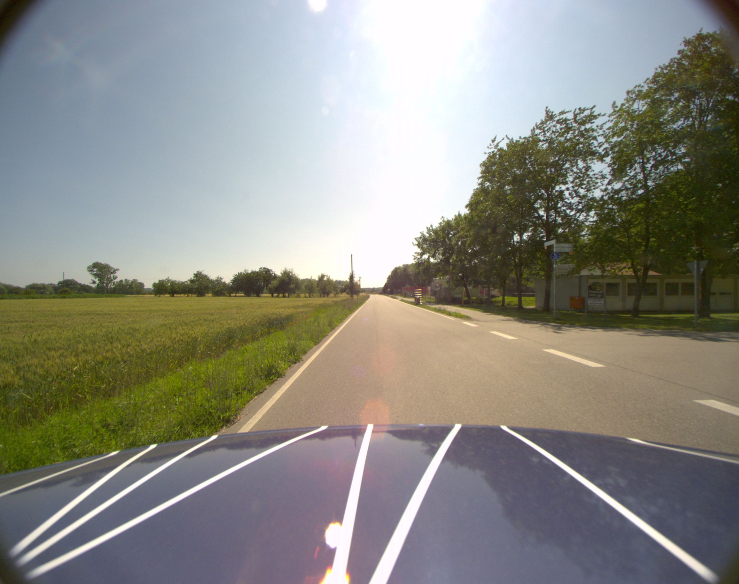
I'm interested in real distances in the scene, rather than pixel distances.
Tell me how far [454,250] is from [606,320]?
2157cm

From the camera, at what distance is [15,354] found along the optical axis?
4.52 meters

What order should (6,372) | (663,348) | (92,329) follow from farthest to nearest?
1. (92,329)
2. (663,348)
3. (6,372)

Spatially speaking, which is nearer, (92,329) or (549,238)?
(92,329)

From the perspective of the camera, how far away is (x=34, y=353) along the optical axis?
14.7 feet

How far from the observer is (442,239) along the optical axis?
127ft

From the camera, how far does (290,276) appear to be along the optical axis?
2817 inches

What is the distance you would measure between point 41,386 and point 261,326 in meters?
5.85

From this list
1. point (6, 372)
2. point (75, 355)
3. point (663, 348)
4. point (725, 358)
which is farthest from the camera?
point (663, 348)

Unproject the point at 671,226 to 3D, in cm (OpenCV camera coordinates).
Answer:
(1491, -337, 1286)

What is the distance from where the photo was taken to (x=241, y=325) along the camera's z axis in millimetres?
8564

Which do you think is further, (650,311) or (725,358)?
(650,311)

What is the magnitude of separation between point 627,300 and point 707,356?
19.1 metres

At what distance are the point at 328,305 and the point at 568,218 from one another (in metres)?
21.8

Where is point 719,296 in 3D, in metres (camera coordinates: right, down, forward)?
(27.90, 0.10, 20.76)

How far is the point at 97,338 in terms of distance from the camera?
20.0ft

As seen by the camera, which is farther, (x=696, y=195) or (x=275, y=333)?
(x=696, y=195)

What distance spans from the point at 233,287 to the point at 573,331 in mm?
79680

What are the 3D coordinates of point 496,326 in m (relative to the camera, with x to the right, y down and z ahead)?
(5.65, 1.42, 11.65)

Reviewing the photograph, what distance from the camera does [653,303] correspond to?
67.7 ft

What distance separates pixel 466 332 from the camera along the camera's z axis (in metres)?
10.1

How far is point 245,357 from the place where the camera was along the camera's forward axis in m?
6.47

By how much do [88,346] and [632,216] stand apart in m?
24.7
